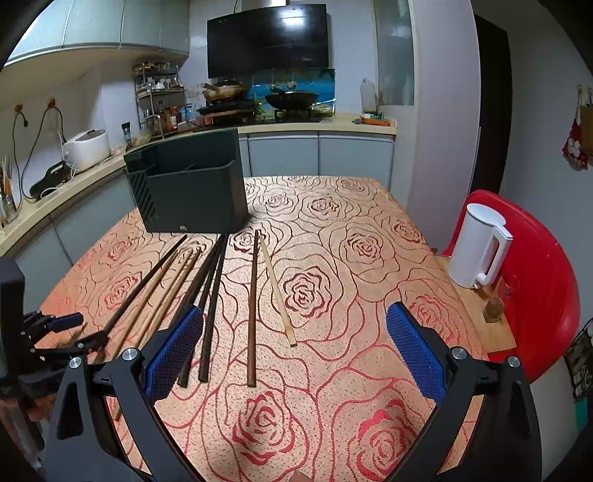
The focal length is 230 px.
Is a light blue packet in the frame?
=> no
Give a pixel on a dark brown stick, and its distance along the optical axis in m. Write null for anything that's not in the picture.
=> (253, 304), 0.239 meters
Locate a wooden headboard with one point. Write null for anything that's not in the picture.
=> null
